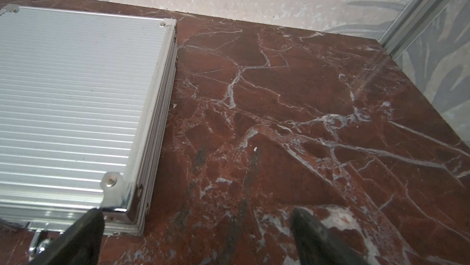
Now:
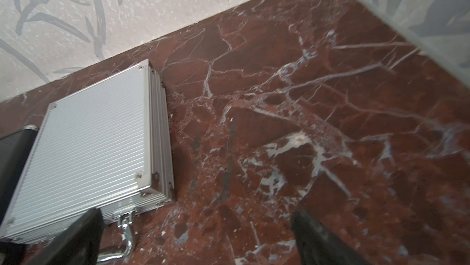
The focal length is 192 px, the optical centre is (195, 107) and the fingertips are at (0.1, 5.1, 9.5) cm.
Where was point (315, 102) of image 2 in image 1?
[367, 178]
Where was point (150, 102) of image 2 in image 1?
[163, 75]
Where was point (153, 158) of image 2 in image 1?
[144, 160]
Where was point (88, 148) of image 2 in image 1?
[39, 90]
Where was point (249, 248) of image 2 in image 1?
out of view
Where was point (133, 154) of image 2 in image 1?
[113, 136]
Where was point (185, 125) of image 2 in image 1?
[190, 127]
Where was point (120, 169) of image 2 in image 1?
[79, 152]
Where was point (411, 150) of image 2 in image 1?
out of view
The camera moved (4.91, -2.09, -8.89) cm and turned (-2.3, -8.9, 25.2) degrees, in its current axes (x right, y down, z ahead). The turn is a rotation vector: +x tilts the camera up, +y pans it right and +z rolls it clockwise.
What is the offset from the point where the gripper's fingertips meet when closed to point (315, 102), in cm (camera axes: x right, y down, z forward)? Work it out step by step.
In image 1: (367, 178)
Lens distortion: small
With the camera's turn undone = (367, 178) rotated by (2.3, 8.9, -25.2) degrees = (444, 81)
Disparity in x = 444 - 315 = 129 px
Pixels from centre = 444 - 195 = 249 px
Depth = (focal length * move right - pixels from centre * move ahead) / disparity = (192 * 4.91 - 249 * (-8.89)) / 129 = (942.72 - (-2213.61)) / 129 = 3156.33 / 129 = 24.5 cm
Right of the camera ~ 15.5 cm
Down from the camera ~ -0.6 cm
From the fingertips = (right, down, depth) - fingertips = (15.5, -0.6, 24.5) - (0.1, 5.1, 9.5) = (15.4, -5.7, 15.0) cm
Between the fingers? no
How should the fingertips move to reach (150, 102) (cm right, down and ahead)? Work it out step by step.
In image 1: (163, 75)
Lens distortion: small
With the camera's turn undone = (163, 75) rotated by (2.3, 8.9, -25.2) degrees = (180, 78)
Disparity in x = 180 - 150 = 30 px
Pixels from centre = 180 - 195 = -15 px
Depth = (focal length * move right - pixels from centre * move ahead) / disparity = (192 * 4.91 - (-15) * (-8.89)) / 30 = (942.72 - 133.35) / 30 = 809.37 / 30 = 27.0 cm
Right of the camera ~ -6.2 cm
Down from the camera ~ -0.6 cm
From the fingertips = (right, down, depth) - fingertips = (-6.2, -0.6, 27.0) - (0.1, 5.1, 9.5) = (-6.3, -5.7, 17.5) cm
Between the fingers? no
